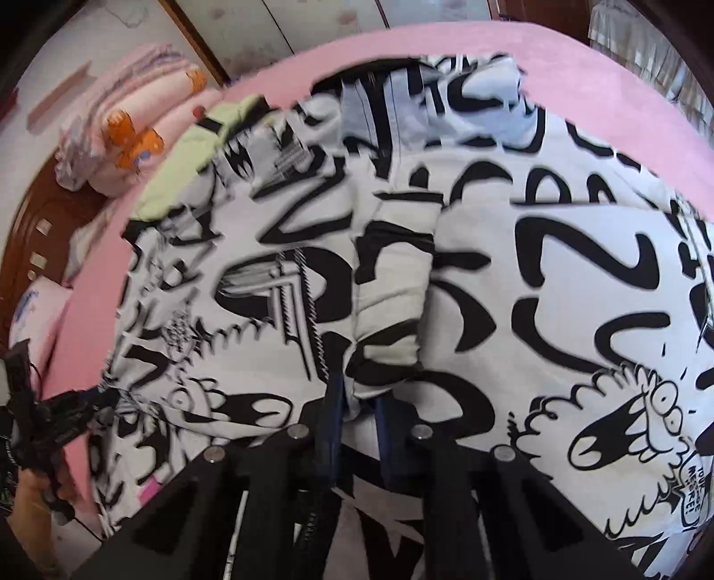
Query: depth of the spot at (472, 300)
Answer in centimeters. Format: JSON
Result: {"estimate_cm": 14.3}
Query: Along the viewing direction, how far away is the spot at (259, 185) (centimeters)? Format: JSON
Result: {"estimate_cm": 26.3}
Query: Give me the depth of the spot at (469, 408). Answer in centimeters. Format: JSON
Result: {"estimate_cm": 11.7}
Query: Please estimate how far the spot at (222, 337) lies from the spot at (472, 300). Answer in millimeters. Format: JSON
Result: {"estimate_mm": 156}
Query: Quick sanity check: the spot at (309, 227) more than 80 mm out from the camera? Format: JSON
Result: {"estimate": true}
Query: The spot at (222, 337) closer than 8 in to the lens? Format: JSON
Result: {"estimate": true}
